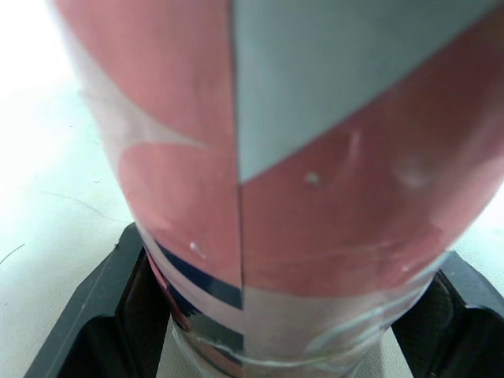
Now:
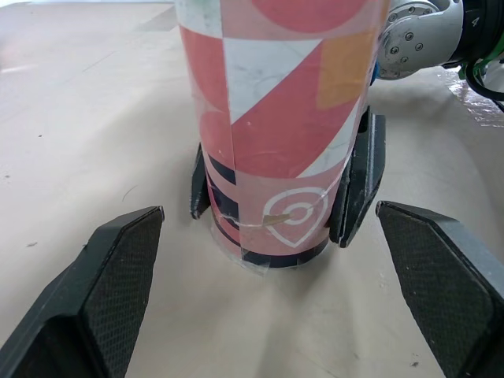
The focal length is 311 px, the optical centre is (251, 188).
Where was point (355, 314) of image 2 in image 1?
out of view
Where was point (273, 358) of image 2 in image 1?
out of view
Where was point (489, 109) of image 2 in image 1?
out of view
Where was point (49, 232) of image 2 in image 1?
out of view
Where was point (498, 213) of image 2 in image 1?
out of view
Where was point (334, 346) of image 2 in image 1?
out of view
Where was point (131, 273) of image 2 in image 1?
on the gripper
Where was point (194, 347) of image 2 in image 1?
out of view
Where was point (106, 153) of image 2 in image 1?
out of view
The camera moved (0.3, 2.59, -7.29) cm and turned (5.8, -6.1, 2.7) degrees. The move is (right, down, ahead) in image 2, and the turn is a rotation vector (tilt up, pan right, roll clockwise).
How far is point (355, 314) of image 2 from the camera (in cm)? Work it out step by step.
Same point in image 1: out of view, so can't triangulate
Estimated depth ≈ 11.7 cm
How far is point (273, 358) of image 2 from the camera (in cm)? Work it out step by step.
Same point in image 1: out of view, so can't triangulate
Estimated depth ≈ 10.6 cm
